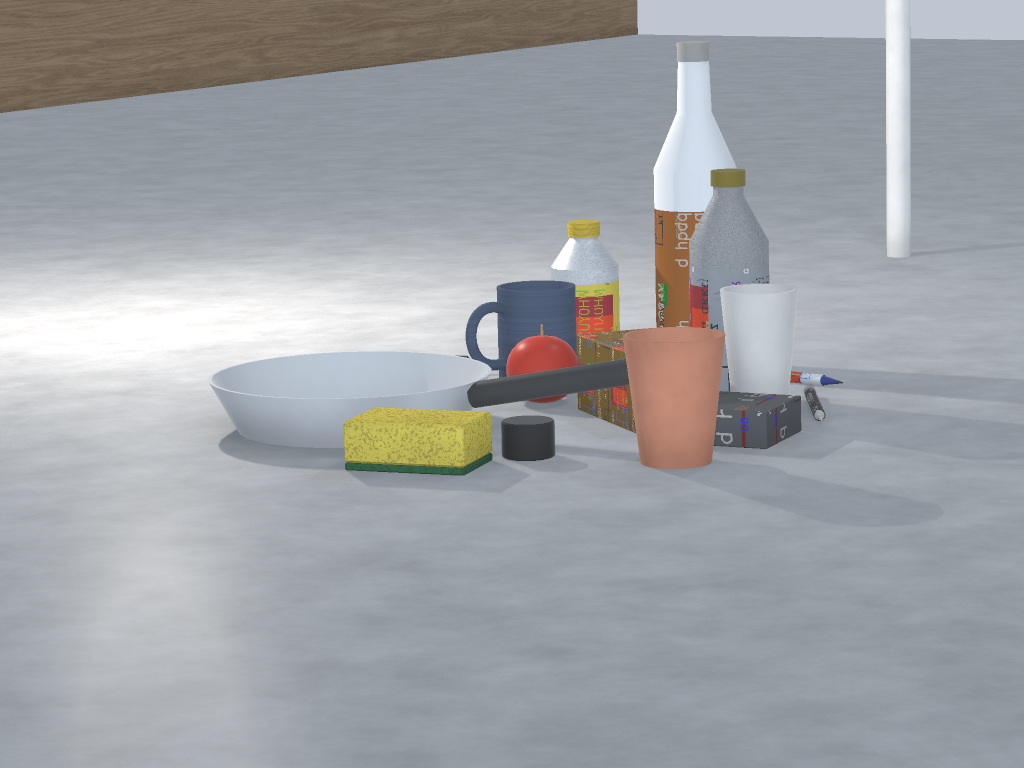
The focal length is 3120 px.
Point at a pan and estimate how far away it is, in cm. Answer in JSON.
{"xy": [377, 380], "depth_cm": 274.5}
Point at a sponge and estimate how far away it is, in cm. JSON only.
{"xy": [418, 441], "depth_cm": 243.6}
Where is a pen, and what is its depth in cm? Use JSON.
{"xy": [814, 403], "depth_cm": 264.6}
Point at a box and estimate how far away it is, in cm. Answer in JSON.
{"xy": [756, 419], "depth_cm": 250.2}
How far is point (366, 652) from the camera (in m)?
1.91
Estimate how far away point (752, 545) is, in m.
2.17
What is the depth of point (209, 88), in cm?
643.9
